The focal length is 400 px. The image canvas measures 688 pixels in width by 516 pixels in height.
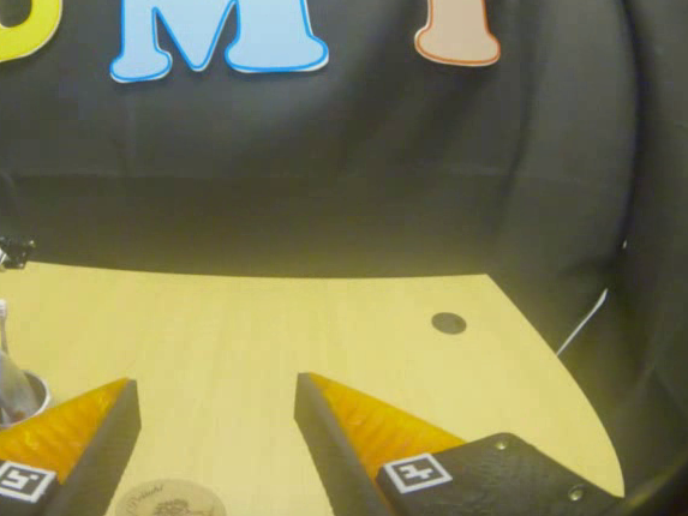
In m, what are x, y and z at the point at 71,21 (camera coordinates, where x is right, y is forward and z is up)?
(-0.432, 0.416, 0.469)

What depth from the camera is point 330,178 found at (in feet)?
1.947

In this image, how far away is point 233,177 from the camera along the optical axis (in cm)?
58.1

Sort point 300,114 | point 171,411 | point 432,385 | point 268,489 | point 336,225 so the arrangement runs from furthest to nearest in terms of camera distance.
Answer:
point 336,225
point 300,114
point 432,385
point 171,411
point 268,489

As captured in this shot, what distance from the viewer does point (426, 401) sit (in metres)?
0.423

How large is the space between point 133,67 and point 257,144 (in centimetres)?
25.7

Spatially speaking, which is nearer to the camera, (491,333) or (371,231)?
(491,333)

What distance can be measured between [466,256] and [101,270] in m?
0.677

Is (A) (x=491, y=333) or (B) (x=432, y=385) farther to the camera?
(A) (x=491, y=333)

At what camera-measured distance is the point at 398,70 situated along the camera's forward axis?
1.664 feet

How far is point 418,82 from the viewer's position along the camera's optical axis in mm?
521

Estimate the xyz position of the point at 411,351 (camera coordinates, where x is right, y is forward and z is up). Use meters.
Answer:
(0.098, 0.511, -0.142)

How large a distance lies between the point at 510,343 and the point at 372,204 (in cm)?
33.4

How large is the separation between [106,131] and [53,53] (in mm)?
209

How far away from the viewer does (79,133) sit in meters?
0.520

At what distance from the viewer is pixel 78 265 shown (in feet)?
2.114

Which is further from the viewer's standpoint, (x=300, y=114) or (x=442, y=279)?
(x=442, y=279)

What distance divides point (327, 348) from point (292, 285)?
180 mm

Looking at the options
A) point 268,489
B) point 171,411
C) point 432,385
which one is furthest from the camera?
point 432,385

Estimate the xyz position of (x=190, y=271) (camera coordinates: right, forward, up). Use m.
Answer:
(-0.279, 0.668, -0.032)

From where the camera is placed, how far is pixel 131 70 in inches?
18.98

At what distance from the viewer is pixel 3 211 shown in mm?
558

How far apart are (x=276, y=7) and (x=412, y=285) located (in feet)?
1.805
